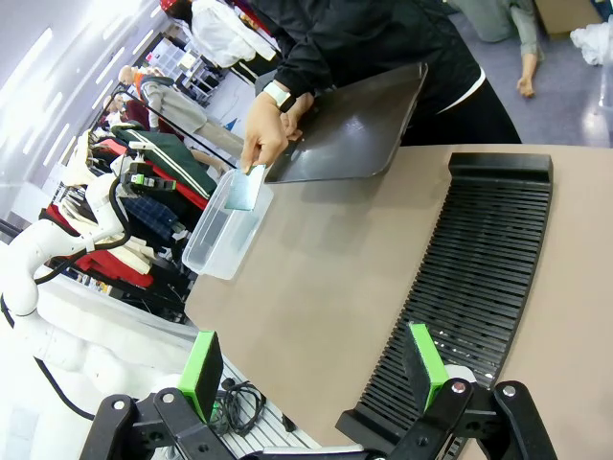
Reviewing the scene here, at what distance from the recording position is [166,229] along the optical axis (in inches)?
79.05

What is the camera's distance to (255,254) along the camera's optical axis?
3.066ft

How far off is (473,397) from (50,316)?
6.916 ft

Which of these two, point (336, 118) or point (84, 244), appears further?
point (84, 244)

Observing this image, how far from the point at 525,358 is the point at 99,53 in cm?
655.7

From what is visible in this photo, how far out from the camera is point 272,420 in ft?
2.62

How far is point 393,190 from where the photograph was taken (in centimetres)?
67.3

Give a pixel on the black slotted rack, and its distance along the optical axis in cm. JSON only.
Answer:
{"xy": [479, 279], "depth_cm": 44.4}

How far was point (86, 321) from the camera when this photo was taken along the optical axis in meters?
1.68

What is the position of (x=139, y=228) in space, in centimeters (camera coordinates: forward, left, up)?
(195.0, 102.7, 5.2)

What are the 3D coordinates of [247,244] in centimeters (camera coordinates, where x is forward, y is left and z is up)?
(96.5, 16.8, -2.2)

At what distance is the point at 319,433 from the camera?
52.9 cm

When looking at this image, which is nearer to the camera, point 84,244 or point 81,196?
point 84,244

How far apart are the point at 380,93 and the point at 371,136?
12.6cm

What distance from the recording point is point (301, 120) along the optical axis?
851 mm

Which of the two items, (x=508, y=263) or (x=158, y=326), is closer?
(x=508, y=263)

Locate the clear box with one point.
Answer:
(221, 240)

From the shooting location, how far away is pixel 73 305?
5.432 ft

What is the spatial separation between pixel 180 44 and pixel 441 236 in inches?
325.01
